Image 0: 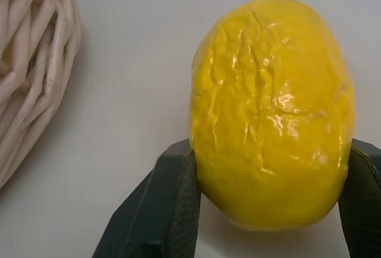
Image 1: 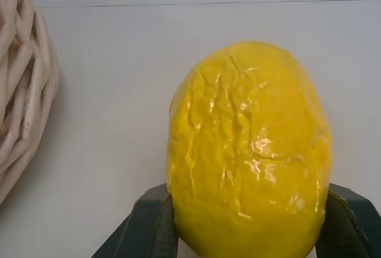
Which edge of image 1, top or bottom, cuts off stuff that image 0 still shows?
bottom
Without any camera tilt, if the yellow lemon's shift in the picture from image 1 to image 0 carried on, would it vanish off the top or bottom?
top
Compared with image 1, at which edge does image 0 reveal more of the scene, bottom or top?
bottom
